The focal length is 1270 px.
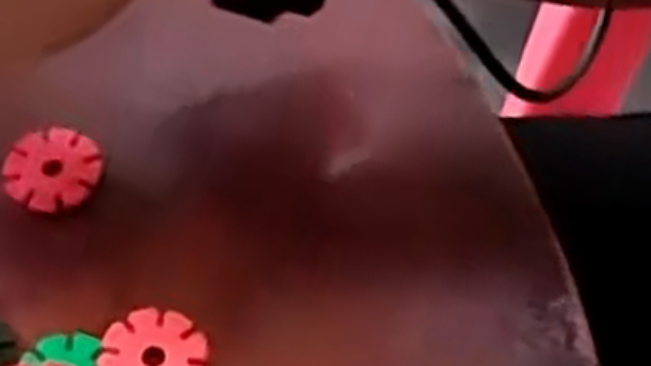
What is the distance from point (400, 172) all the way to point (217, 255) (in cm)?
6.9

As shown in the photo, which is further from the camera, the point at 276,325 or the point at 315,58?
the point at 315,58

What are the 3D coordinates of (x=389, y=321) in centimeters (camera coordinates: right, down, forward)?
(2.0, 4.3, 39.0)

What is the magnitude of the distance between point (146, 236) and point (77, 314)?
0.036m

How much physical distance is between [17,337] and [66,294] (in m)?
0.020

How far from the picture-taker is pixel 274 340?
38.8 cm

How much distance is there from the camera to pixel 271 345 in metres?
0.386

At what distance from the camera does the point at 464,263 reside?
40.1 cm

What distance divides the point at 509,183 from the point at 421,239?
38 millimetres

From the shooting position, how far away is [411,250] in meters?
0.407

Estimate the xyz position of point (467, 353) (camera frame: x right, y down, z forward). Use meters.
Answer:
(0.043, 0.051, 0.380)

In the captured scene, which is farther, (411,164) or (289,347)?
(411,164)

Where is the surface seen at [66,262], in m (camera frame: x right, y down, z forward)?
(-0.082, 0.025, 0.400)

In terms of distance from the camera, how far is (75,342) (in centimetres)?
38.3

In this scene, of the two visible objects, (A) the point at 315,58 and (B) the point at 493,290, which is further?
(A) the point at 315,58

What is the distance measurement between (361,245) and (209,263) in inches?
1.95

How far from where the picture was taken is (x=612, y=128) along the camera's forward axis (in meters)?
0.508

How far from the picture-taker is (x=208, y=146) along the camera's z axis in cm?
43.4

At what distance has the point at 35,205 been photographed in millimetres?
411

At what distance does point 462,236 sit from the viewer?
1.350ft

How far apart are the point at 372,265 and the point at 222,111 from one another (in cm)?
8.0
